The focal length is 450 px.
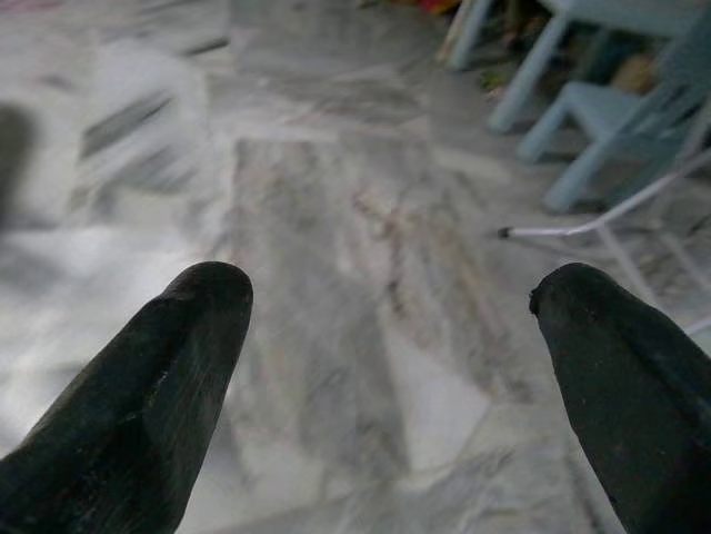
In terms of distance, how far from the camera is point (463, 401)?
940 mm

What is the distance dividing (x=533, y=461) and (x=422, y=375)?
0.893ft

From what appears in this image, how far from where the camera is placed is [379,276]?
1088 mm

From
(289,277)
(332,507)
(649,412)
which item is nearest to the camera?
(649,412)

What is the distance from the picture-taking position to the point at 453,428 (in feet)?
2.948

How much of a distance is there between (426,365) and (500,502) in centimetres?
28.6

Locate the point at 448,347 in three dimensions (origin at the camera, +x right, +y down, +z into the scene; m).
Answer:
(0.206, 0.191, 1.010)

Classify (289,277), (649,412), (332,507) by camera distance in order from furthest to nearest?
1. (289,277)
2. (332,507)
3. (649,412)

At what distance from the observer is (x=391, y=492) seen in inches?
31.56

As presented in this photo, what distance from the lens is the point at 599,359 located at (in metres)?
0.078

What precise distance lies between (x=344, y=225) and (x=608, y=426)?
1.101 meters

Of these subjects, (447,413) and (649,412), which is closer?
(649,412)

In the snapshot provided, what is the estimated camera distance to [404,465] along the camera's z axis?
32.88 inches

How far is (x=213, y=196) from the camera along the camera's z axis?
1118 millimetres

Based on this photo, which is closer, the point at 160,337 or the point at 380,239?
the point at 160,337

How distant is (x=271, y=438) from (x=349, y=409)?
155 mm

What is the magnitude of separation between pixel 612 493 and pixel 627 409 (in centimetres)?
1.6

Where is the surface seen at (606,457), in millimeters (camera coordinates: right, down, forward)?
(43, 33, 77)

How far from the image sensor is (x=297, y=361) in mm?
900

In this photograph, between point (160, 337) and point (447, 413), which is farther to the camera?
point (447, 413)

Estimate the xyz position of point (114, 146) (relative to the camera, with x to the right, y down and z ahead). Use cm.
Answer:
(-61.5, -29.5, 114.6)

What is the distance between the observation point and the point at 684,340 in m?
0.069

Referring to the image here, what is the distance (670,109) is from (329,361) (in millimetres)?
1129
